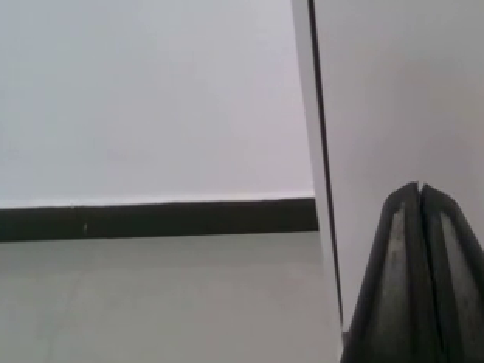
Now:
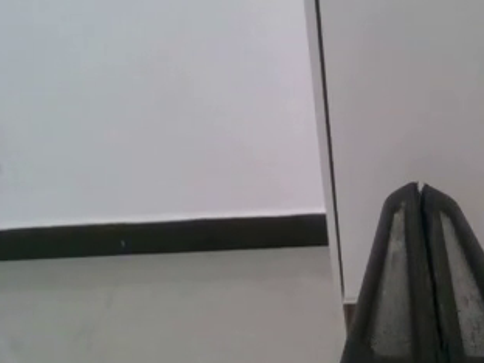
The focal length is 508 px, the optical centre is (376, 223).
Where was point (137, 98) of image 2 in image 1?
[82, 62]
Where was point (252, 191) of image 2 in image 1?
[233, 172]
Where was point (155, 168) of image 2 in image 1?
[114, 145]
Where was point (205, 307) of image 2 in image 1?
[181, 308]
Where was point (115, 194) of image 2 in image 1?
[69, 174]
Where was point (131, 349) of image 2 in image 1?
[95, 359]
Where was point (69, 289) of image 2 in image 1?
[23, 281]
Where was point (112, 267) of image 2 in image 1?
[74, 254]
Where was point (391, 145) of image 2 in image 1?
[407, 165]
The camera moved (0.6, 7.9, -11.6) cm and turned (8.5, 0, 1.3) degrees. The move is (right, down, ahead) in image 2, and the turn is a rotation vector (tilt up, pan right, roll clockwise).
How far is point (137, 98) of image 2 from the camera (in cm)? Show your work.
In image 1: (82, 62)
Lens distortion: small
Corrected for the turn = (82, 62) rotated by (-8.5, 0, -1.3) degrees = (89, 148)
Shift in y = 148 − 98 = 50 px
Pixels from centre = 148 − 223 = -75 px
Depth = (focal length × move down − pixels from centre × move ahead) ÷ shift = (508 × 7.9 − (-75) × (-11.6)) ÷ 50 = (4013.2 − 870) ÷ 50 = 3143.2 ÷ 50 = 62.9 cm
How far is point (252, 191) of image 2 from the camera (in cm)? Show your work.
In image 1: (233, 172)
Lens distortion: small
Corrected for the turn = (233, 172) rotated by (-8.5, 0, -1.3) degrees = (233, 251)
Shift in y = 251 − 191 = 60 px
Pixels from centre = 251 − 223 = 28 px
Depth = (focal length × move down − pixels from centre × move ahead) ÷ shift = (508 × 7.9 − 28 × (-11.6)) ÷ 60 = (4013.2 − (-324.8)) ÷ 60 = 4338 ÷ 60 = 72.3 cm
